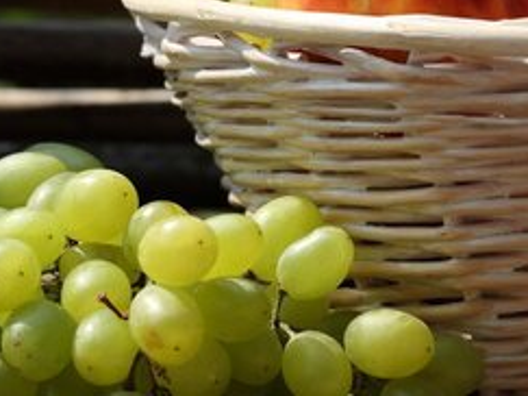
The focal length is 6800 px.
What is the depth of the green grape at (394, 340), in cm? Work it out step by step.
Edge pixels: (343, 343), (435, 343)
True size ≈ 2.1 cm
Size in the image = 435 − 343 = 92 px
Depth = focal length × true size ÷ size in the image = 6800 × 2.1 ÷ 92 = 155.2 cm
